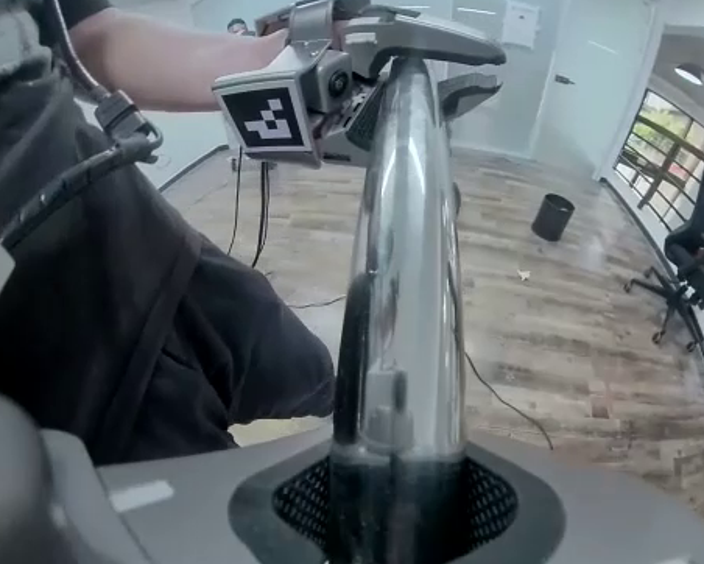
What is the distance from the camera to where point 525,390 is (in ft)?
2.36

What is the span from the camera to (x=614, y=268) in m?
1.02

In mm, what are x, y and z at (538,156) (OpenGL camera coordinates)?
(2108, 1594, -2136)

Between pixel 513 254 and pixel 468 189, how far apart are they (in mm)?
821

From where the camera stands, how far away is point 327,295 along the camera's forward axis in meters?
1.19

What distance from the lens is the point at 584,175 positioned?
195.6cm

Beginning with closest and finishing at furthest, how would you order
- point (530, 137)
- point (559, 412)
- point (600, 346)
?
point (559, 412) → point (600, 346) → point (530, 137)

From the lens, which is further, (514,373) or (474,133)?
(474,133)

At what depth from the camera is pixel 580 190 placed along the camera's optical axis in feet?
5.63

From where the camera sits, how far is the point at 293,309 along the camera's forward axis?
116.0cm

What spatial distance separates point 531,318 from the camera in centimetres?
92.0

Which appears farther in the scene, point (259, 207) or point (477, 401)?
point (259, 207)

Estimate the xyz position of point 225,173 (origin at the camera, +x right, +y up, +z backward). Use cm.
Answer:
(-149.3, 125.7, -260.9)

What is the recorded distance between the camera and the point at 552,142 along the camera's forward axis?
1.94 m

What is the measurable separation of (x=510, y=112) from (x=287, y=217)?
2.56 m

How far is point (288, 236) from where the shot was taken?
1565mm

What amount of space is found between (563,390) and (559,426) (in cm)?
16.0

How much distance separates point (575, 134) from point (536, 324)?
8.638 ft

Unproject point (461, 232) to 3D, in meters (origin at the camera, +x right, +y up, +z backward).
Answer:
(0.686, 0.329, -1.395)

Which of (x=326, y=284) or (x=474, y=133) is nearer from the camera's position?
(x=326, y=284)

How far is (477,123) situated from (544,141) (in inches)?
32.01

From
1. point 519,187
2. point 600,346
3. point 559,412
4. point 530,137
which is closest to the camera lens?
point 559,412

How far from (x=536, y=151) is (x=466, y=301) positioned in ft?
8.28
